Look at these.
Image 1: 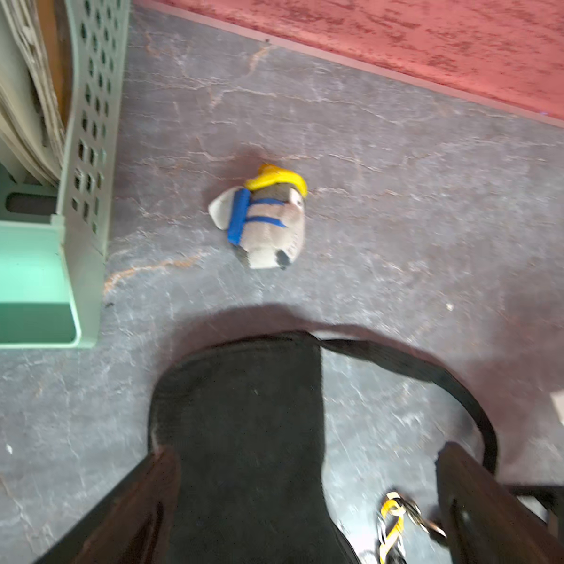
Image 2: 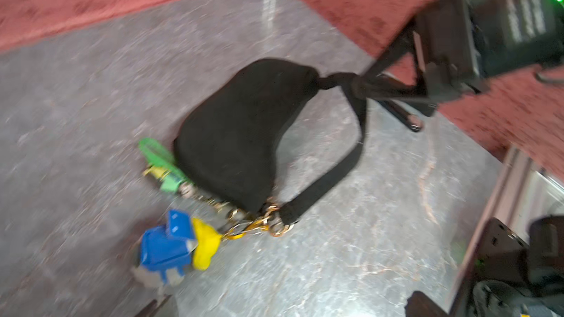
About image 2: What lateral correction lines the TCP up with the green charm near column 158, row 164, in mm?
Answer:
left 172
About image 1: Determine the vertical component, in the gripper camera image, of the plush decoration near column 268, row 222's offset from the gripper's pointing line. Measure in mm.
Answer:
up 9
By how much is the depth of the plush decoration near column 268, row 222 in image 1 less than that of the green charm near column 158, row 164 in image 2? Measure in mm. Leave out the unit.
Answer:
52
